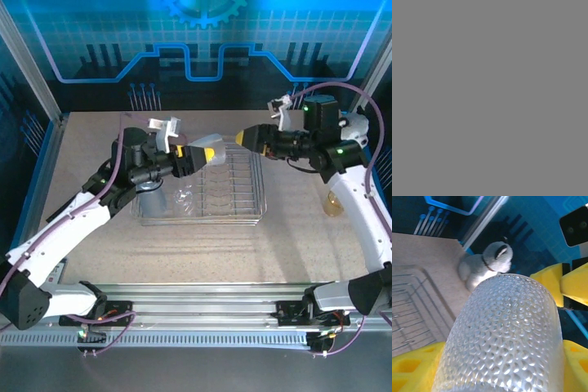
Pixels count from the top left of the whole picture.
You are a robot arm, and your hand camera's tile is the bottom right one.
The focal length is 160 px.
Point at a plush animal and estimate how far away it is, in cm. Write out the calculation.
Pixel: (487, 263)
Endpoints: (459, 277), (512, 248)
Apparent size = √((512 − 459)² + (277 − 248)²) = 60 px
Real size ≈ 23.6 cm
Depth = focal length × real size / apparent size = 160 × 23.6 / 60 = 62.9 cm
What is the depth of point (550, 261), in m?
0.665
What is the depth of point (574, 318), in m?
0.657
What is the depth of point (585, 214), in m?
0.178
